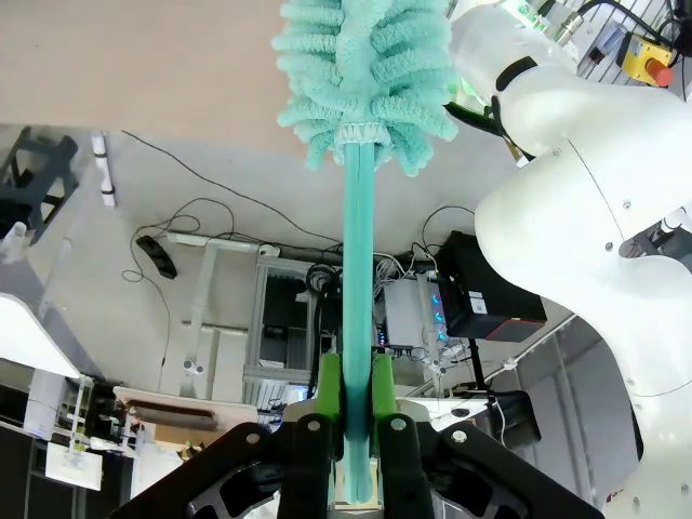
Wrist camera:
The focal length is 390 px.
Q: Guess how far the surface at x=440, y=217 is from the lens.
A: ~6.1 feet.
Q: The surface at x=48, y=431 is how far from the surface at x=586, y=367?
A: ~18.2 feet.
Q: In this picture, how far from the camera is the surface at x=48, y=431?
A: ~10.6 feet.
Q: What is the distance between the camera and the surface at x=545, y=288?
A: ~1.1 feet.
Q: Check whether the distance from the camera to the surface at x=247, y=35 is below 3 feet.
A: Yes.
